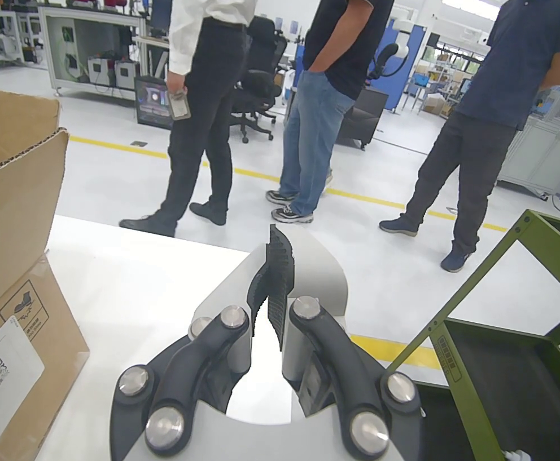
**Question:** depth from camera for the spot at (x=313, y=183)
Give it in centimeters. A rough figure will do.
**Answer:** It's about 163 cm away.

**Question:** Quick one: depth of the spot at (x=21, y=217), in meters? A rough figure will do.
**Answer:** Looks like 0.14 m.

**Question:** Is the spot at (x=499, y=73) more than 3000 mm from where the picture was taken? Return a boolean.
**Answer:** false

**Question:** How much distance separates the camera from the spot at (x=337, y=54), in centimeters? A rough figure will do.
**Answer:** The spot at (x=337, y=54) sits about 118 cm away.

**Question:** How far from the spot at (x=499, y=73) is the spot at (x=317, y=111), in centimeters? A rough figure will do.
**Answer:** About 88 cm.

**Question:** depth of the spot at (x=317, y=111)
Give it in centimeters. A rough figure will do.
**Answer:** 138 cm.

